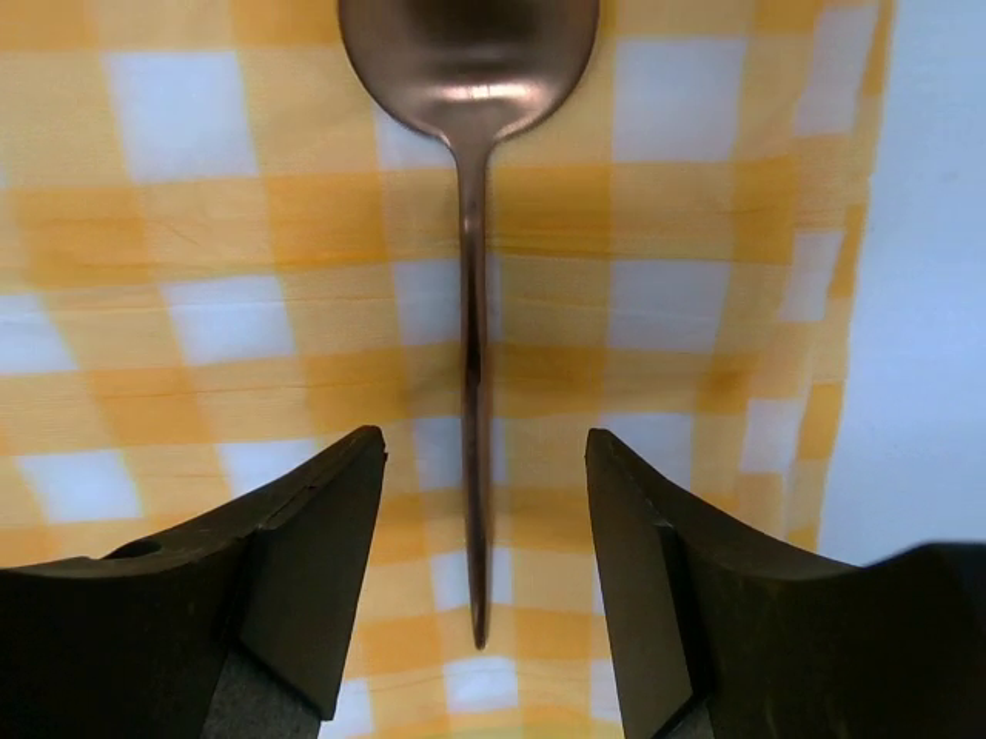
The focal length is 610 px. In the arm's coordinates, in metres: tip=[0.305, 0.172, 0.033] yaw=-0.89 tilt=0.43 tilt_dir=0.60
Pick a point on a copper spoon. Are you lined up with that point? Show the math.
Copper spoon: pixel (470, 277)
Going straight down, the gripper lands at: (483, 414)
Error right in the picture: about -0.003 m
Error up in the picture: about 0.038 m
Picture right, in the arm's axes = (cos(yaw), sin(yaw)) = (cos(-0.89), sin(-0.89)) = (0.629, -0.777)
Picture up, in the arm's axes = (-sin(yaw), cos(yaw)) = (0.777, 0.629)
Move = error right * picture right + error up * picture up = -0.003 * (0.629, -0.777) + 0.038 * (0.777, 0.629) = (0.028, 0.026) m
Goal = tip + move = (0.305, 0.172) + (0.028, 0.026) = (0.333, 0.198) m
Distance to move = sqrt(0.028^2 + 0.026^2) = 0.038 m
Lined up (within 0.02 m)? 0.038 >= 0.02, so no
